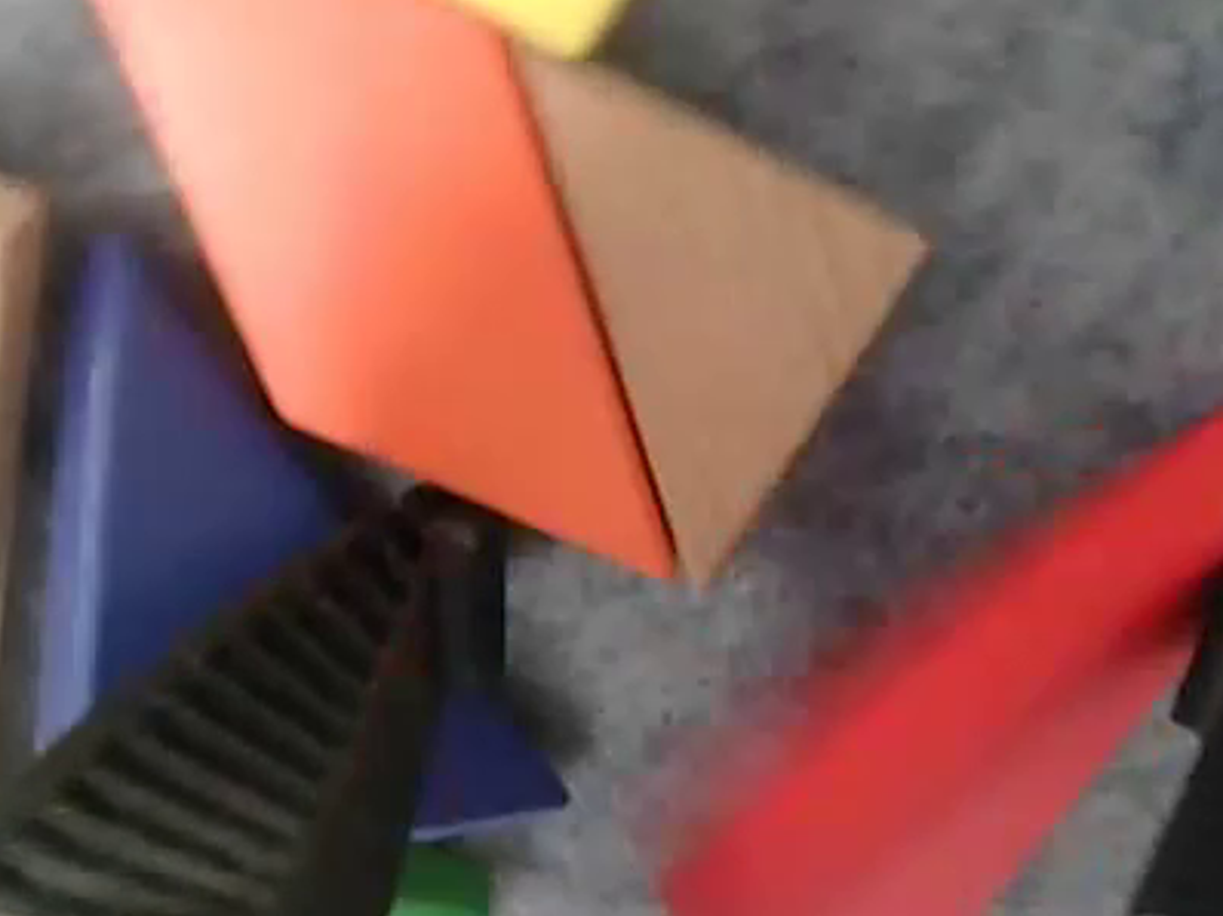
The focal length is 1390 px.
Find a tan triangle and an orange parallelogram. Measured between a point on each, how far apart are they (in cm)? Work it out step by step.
Tan triangle: pixel (717, 315), depth: about 10.8 cm
Orange parallelogram: pixel (367, 268), depth: about 10.6 cm
Gap in the image plane: about 2.7 cm
Depth gap = 10.8 - 10.6 = 0.2 cm
Total distance = sqrt(gap in the image plane^2 + depth gap^2) = sqrt(2.7^2 + 0.2^2) = 2.7 cm
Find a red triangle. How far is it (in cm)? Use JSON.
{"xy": [1009, 665], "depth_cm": 10.8}
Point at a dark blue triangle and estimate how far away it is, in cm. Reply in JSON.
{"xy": [167, 502], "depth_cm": 11.0}
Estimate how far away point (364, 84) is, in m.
0.100
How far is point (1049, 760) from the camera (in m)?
0.115
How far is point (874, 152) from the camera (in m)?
0.109
